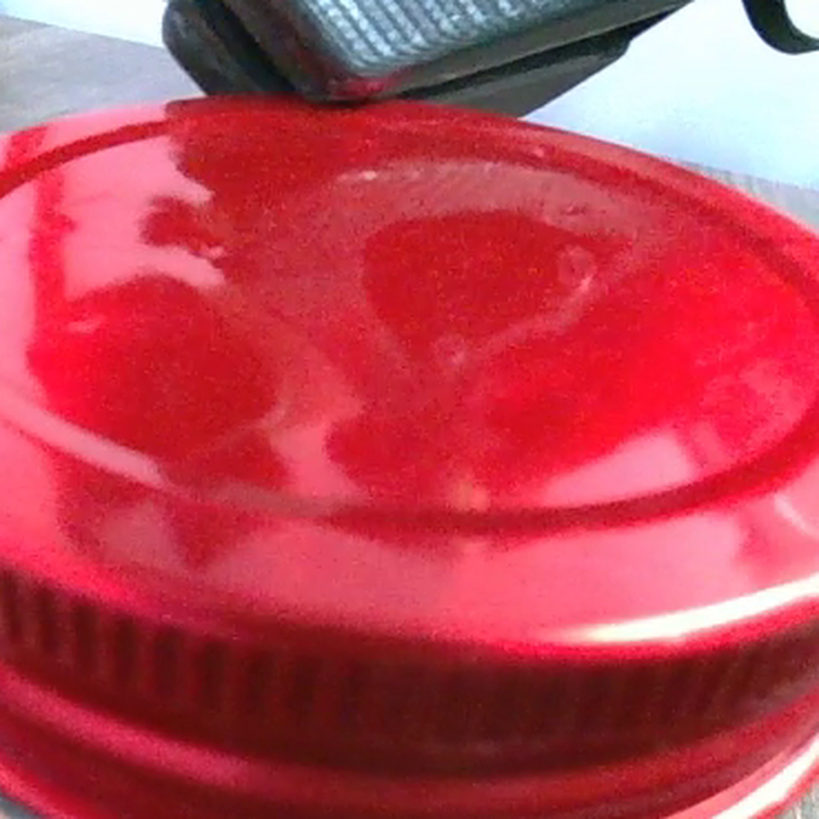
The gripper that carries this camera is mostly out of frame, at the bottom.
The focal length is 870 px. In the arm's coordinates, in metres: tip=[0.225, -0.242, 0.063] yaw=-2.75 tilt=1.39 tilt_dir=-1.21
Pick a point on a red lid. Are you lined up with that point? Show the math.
Red lid: at (380, 498)
Where the gripper would land if lowered vertically: (309, 806)
Offset right in the image ≈ -0.005 m, ignoring height (the point only appears right of the landing spot because of the viewpoint)
Offset up in the image ≈ -0.022 m, ignoring height (the point only appears above the landing spot because of the viewpoint)
Image right, in the arm's axes = (cos(yaw), sin(yaw)) = (cos(-2.75), sin(-2.75)) = (-0.924, -0.382)
Image up, in the arm's axes = (-sin(yaw), cos(yaw)) = (0.382, -0.924)
Move = offset right · image right + offset up · image up = -0.005 · (-0.924, -0.382) + (-0.022) · (0.382, -0.924) = (-0.004, 0.022) m
Goal = tip + move = (0.225, -0.242) + (-0.004, 0.022) = (0.221, -0.220) m
Distance to move = √((-0.004)² + 0.022²) = 0.022 m
Lined up (within 0.02 m)? 0.022 ≥ 0.02, so no
